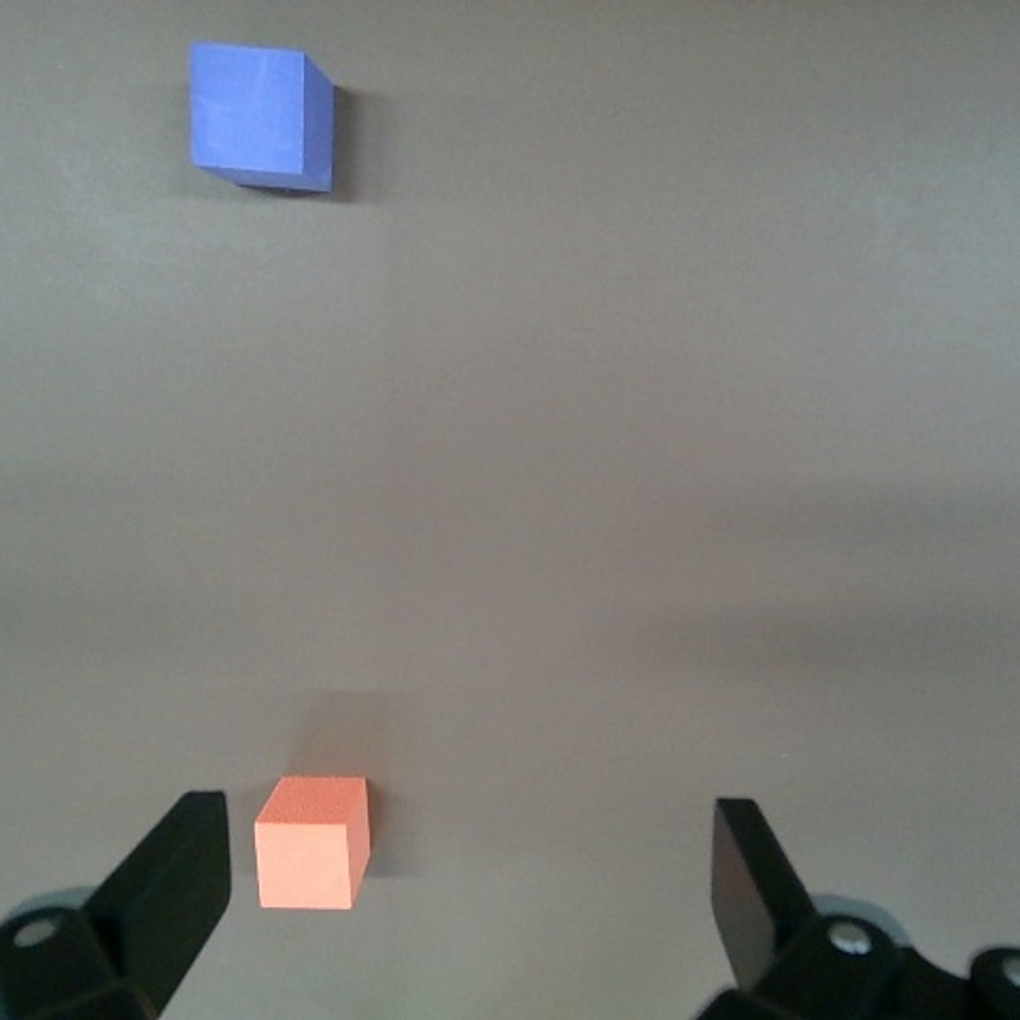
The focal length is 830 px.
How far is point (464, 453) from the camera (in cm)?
52.6
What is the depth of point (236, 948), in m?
0.61
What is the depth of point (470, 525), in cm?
53.7
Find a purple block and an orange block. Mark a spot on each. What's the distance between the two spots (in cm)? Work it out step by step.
Purple block: pixel (262, 111), depth ≈ 42.7 cm
Orange block: pixel (311, 844), depth ≈ 52.8 cm
Offset in the image plane ≈ 42.4 cm
Depth offset = 52.8 − 42.7 = 10.1 cm
Straight-line distance = √(offset in the image plane² + depth offset²) = √(42.4² + 10.1²) = 43.6 cm
